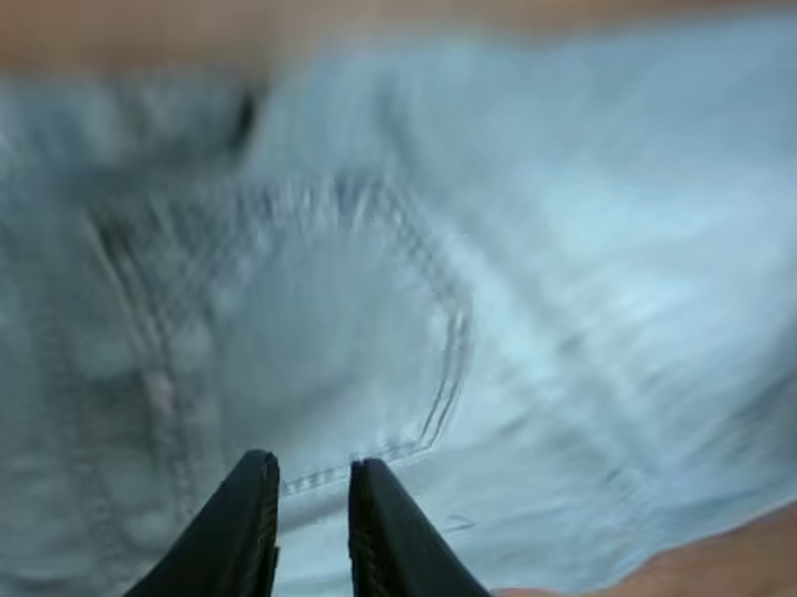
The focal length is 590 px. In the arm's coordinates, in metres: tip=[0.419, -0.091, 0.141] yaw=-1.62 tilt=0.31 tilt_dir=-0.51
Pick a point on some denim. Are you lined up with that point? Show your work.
Denim: pixel (511, 271)
Going straight down, the gripper lands at: (264, 291)
Gap right in the image ≈ 0.105 m
Gap up in the image ≈ 0.007 m
Image right, in the arm's axes = (cos(yaw), sin(yaw)) = (cos(-1.62), sin(-1.62)) = (-0.049, -0.999)
Image up, in the arm's axes = (-sin(yaw), cos(yaw)) = (0.999, -0.049)
Move = gap right × image right + gap up × image up = 0.105 × (-0.049, -0.999) + 0.007 × (0.999, -0.049) = (0.002, -0.105) m
Goal = tip + move = (0.419, -0.091) + (0.002, -0.105) = (0.421, -0.196) m
Distance to move = √(0.002² + (-0.105)²) = 0.105 m
Lined up (within 0.02 m)? 0.105 ≥ 0.02, so no
